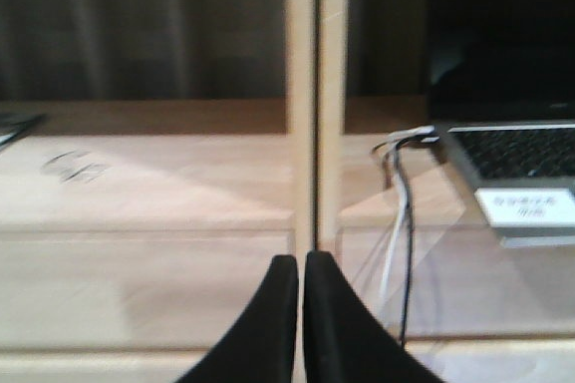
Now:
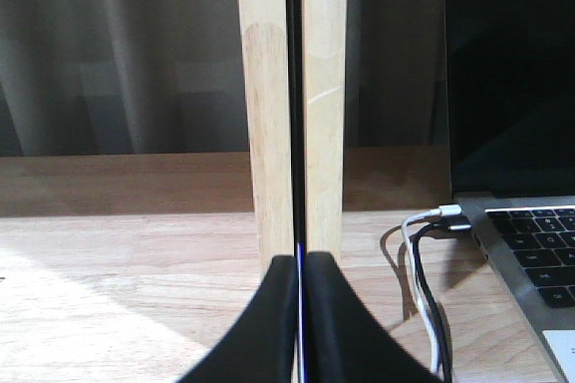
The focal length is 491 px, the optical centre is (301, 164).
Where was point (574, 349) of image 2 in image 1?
[496, 198]
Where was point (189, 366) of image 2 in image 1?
[242, 208]
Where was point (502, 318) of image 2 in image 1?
[450, 189]
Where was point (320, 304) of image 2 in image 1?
on the gripper
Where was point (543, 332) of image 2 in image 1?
[478, 189]
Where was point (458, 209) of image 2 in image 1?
[430, 129]
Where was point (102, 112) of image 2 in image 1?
[154, 71]
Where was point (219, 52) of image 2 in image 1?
[250, 23]
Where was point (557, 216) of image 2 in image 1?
[501, 133]
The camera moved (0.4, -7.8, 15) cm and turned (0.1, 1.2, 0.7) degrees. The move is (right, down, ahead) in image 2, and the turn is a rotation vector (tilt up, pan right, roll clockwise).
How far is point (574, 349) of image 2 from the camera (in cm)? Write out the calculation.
Match in image 1: (496, 198)
Lens distortion: small
Without the rotation = (496, 198) rotated by (-0.1, -1.2, -0.7) degrees = (485, 196)
Shift in y = 196 − 349 = -153 px
Pixels from centre = 196 − 164 = 32 px
Depth = (focal length × move down − pixels from centre × move ahead) / shift = (491 × (-7.8) − 32 × 15) / (-153) = (-3829.8 − 480) / (-153) = -4309.8 / (-153) = 28.2 cm
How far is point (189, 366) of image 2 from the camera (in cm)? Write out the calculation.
Match in image 1: (242, 208)
Lens distortion: small
Without the rotation = (242, 208) rotated by (-0.1, -1.2, -0.7) degrees = (232, 210)
Shift in y = 210 − 366 = -156 px
Pixels from centre = 210 − 164 = 46 px
Depth = (focal length × move down − pixels from centre × move ahead) / shift = (491 × (-7.8) − 46 × 15) / (-156) = (-3829.8 − 690) / (-156) = -4519.8 / (-156) = 29.0 cm
